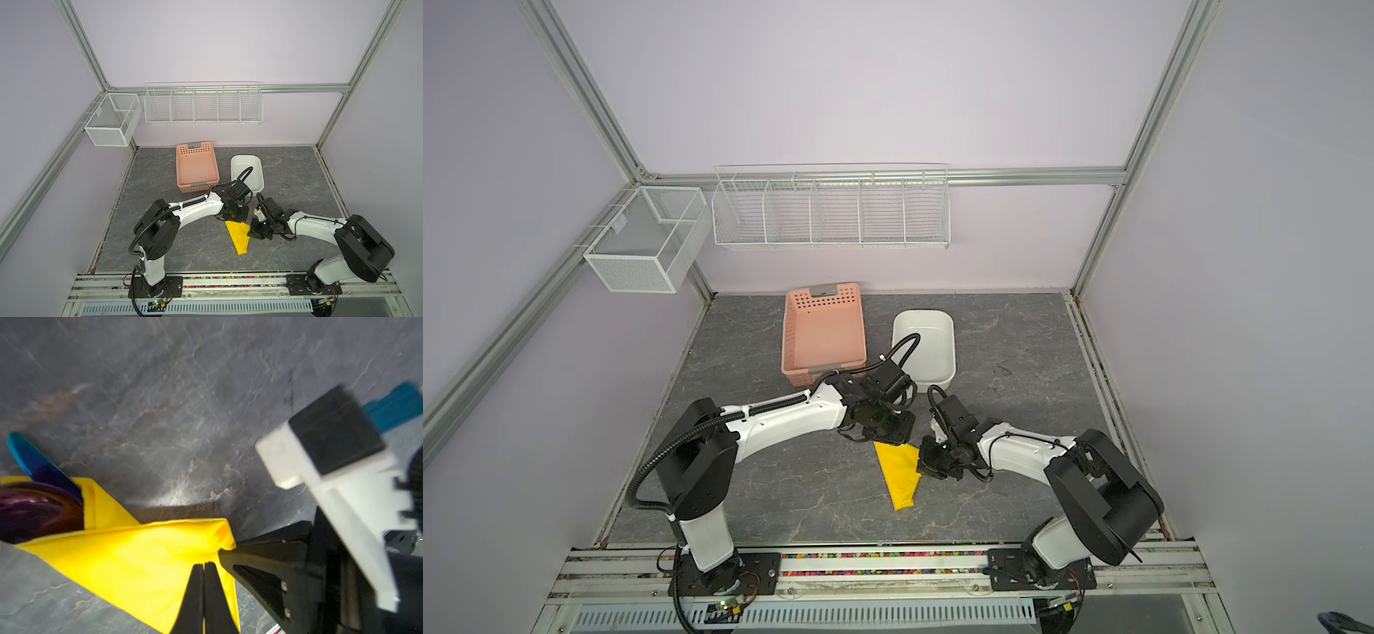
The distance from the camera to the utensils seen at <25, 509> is 86mm.
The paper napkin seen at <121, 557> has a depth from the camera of 118mm.
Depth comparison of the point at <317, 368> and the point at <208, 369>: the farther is the point at <317, 368>.
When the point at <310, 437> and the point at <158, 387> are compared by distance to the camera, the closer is the point at <310, 437>.
